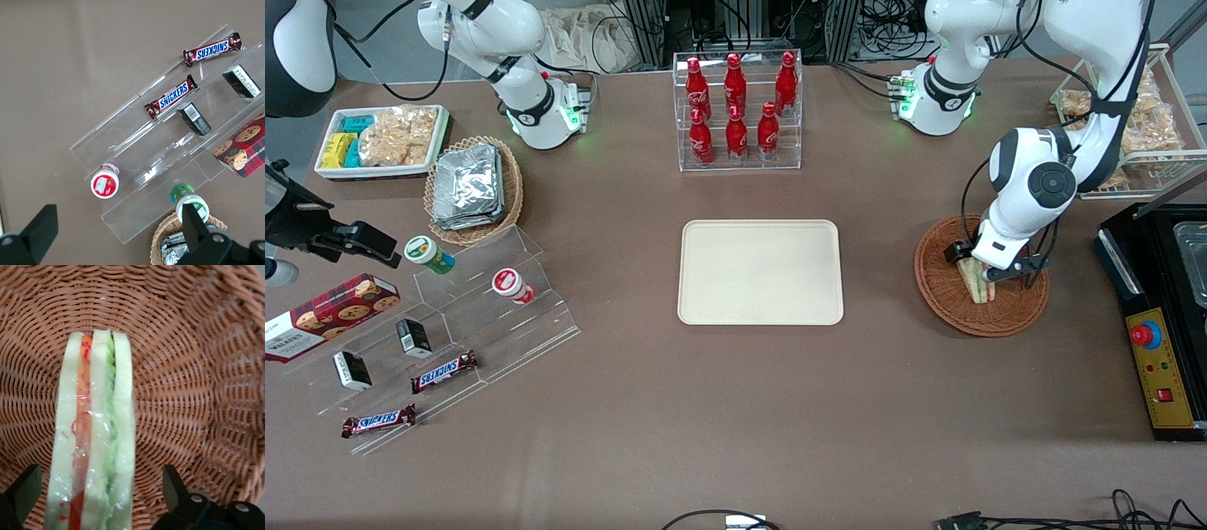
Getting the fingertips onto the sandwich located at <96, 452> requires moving 0.2 centimeters left, 2.7 centimeters up and 3.2 centimeters back.
